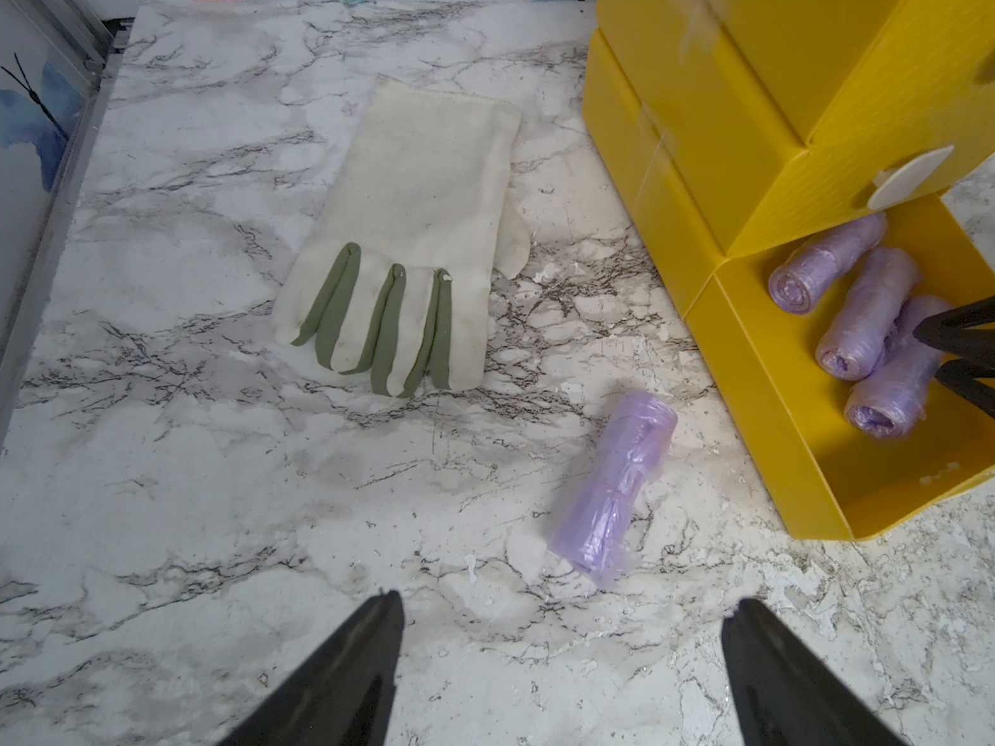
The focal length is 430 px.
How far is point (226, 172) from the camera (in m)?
0.338
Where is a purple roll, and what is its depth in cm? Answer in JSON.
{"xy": [589, 537], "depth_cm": 23.4}
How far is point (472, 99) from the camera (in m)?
0.376
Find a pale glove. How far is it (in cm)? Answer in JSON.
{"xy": [385, 289], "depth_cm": 30.2}
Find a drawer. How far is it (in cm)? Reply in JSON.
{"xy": [860, 56], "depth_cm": 14.7}
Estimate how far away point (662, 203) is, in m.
0.289
